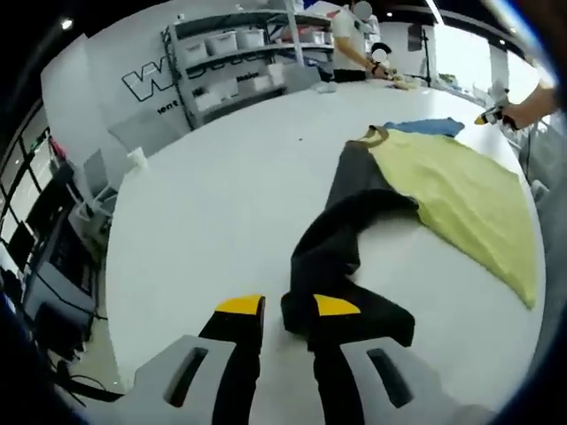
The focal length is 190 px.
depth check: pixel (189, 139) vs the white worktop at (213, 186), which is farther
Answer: pixel (189, 139)
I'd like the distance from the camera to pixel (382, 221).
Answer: 19.7 centimetres
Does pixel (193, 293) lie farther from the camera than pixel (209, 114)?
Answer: no
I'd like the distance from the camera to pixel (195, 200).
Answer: 29.8 centimetres
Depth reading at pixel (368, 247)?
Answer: 17.9 centimetres
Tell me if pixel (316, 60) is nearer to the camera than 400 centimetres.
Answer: yes
